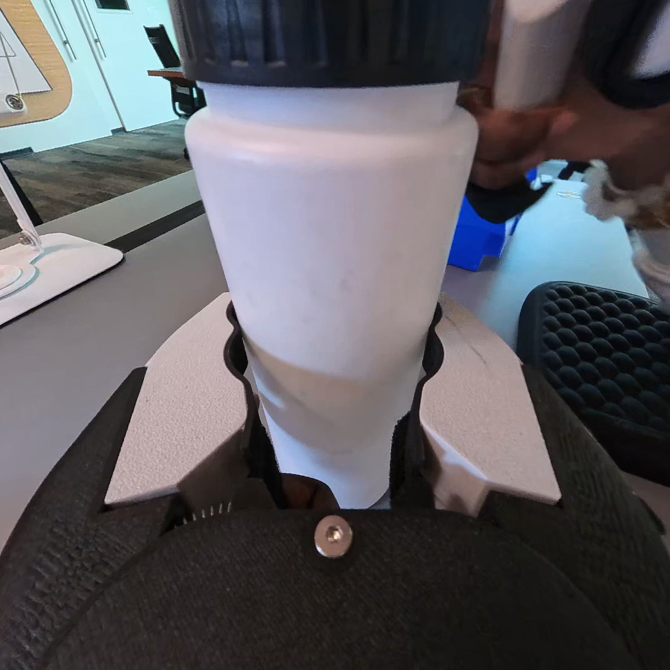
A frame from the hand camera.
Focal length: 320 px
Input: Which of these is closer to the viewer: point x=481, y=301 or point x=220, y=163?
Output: point x=220, y=163
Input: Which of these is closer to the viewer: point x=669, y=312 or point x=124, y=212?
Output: point x=669, y=312
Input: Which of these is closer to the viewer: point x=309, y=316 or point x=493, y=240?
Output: point x=309, y=316
